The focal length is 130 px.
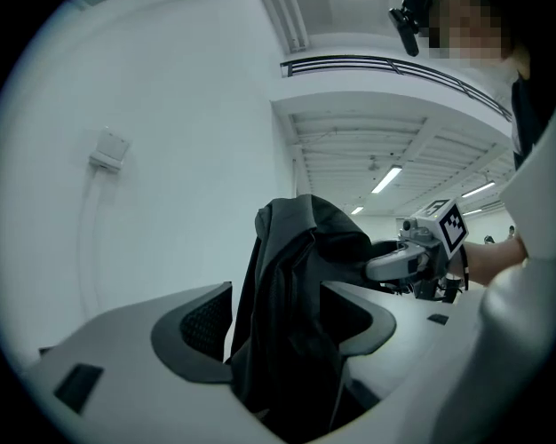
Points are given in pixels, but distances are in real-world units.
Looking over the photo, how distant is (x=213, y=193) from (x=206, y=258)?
0.890 ft

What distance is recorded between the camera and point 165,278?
321 mm

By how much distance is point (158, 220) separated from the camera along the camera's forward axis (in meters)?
0.31

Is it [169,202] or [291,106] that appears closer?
[169,202]

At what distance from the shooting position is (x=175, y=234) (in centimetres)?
36.5

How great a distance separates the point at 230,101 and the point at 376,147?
237.8 cm

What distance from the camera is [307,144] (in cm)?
187.5

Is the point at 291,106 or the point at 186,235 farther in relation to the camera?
the point at 291,106

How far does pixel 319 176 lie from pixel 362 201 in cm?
229.9

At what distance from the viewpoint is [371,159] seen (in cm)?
214.3

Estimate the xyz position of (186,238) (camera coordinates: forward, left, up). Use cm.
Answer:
(40.7, 31.2, -5.7)

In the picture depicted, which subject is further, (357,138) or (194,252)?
(357,138)

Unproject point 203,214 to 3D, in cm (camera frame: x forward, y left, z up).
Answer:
(48.0, 28.7, 2.9)

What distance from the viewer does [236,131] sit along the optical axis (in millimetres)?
650

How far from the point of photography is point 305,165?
2.74 meters

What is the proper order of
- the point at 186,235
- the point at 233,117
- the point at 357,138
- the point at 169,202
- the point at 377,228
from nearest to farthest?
the point at 169,202 < the point at 186,235 < the point at 233,117 < the point at 357,138 < the point at 377,228

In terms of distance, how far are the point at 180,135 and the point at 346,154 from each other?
2631 millimetres

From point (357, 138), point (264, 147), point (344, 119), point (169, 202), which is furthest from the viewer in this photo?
point (357, 138)

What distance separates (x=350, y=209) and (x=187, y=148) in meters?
5.14

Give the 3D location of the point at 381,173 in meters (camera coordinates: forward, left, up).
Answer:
(2.549, -2.391, 1.121)

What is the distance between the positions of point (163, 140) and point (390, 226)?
254.95 inches

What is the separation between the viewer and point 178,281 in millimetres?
364

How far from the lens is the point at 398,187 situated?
299.8cm
